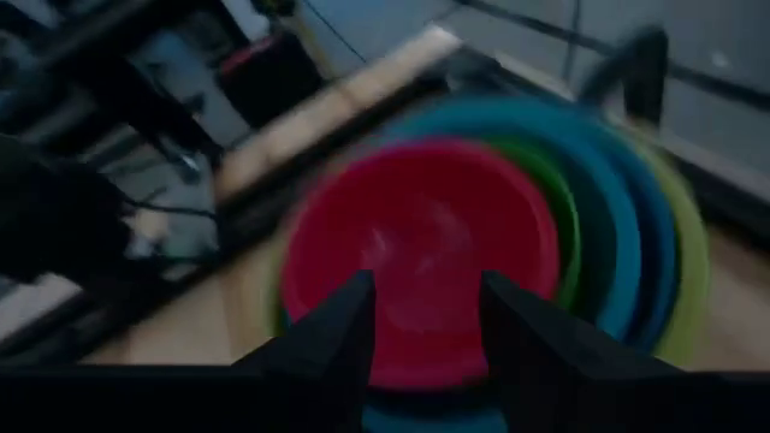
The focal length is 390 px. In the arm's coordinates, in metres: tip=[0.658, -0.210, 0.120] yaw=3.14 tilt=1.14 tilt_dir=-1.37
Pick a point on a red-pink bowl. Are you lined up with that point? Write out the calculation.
Red-pink bowl: pixel (420, 223)
Spot straight below the gripper: (468, 351)
Gap right in the image ≈ -0.016 m
Gap up in the image ≈ 0.075 m
Image right, in the arm's axes = (cos(yaw), sin(yaw)) = (cos(3.14), sin(3.14)) = (-1.000, 0.002)
Image up, in the arm's axes = (-sin(yaw), cos(yaw)) = (-0.002, -1.000)
Move = gap right × image right + gap up × image up = -0.016 × (-1.000, 0.002) + 0.075 × (-0.002, -1.000) = (0.016, -0.075) m
Target = tip + move = (0.658, -0.210) + (0.016, -0.075) = (0.674, -0.285) m
Length of the move = √(0.016² + (-0.075)²) = 0.077 m
Lined up (within 0.02 m)? 0.077 ≥ 0.02, so no
